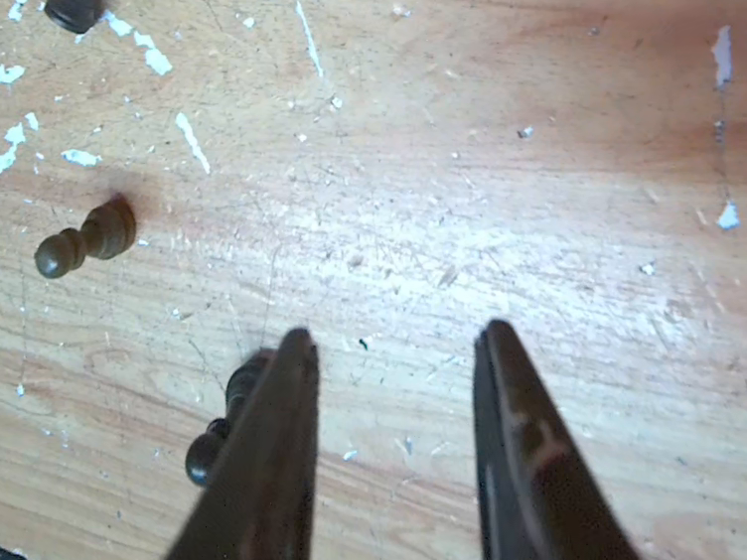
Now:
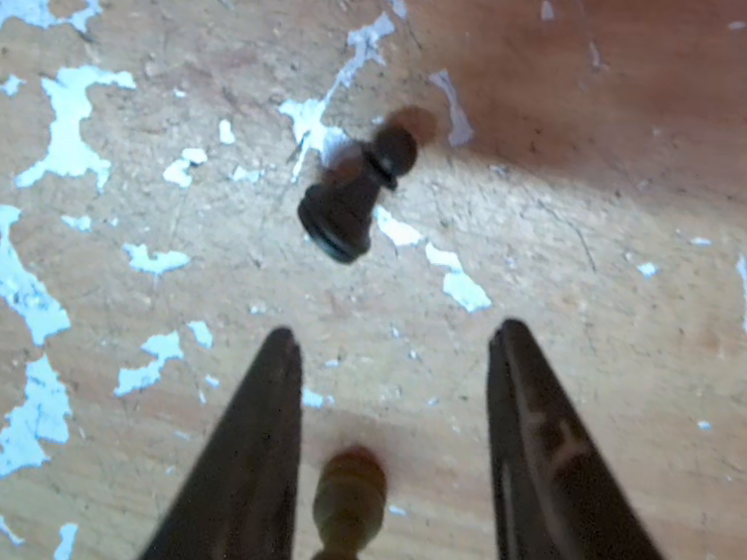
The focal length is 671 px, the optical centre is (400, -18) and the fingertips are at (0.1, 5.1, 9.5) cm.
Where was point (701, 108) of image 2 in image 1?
out of view
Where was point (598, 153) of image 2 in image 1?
out of view
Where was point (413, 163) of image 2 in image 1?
out of view
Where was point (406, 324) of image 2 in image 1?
[131, 92]
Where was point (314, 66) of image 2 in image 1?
out of view
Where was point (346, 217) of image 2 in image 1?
[70, 4]
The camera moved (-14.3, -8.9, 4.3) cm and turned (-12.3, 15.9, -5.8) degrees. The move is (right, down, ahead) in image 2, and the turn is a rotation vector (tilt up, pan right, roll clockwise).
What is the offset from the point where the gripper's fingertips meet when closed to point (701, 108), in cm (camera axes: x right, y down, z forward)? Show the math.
Match in image 1: out of view, so can't triangulate
Estimated depth ~ 12.3 cm
Right of the camera = (x - centre x) * depth / focal length = (701 - 400) * 12.3 / 671 = 5.5 cm
Down from the camera = (y - centre y) * depth / focal length = (108 - (-18)) * 12.3 / 671 = 2.3 cm
From the fingertips = (right, down, depth) - fingertips = (5.5, 2.3, 12.3) - (0.1, 5.1, 9.5) = (5.4, -2.8, 2.8) cm
Between the fingers? no
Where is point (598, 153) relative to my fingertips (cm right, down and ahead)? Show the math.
Match in image 1: out of view, so can't triangulate
Estimated depth ~ 12.8 cm
Right of the camera ~ 3.8 cm
Down from the camera ~ 3.1 cm
From the fingertips = (right, down, depth) - fingertips = (3.8, 3.1, 12.8) - (0.1, 5.1, 9.5) = (3.7, -2.0, 3.3) cm
Between the fingers? no
